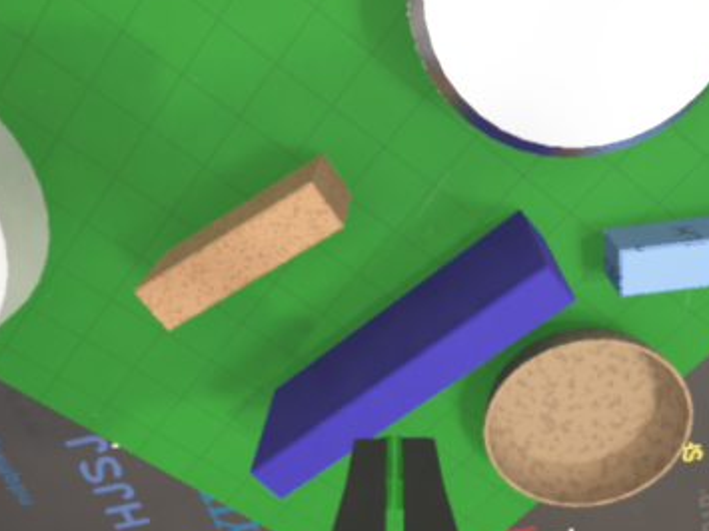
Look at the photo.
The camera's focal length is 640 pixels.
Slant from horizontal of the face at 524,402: 0 degrees
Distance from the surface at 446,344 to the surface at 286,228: 0.05 meters
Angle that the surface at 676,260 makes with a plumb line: 90 degrees
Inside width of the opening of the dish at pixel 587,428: 0.07 meters
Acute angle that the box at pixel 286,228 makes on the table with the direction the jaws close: 32 degrees
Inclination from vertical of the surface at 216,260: 90 degrees
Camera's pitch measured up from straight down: 26 degrees
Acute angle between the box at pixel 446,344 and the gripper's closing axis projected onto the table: 40 degrees
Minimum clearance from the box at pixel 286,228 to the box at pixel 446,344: 0.04 meters
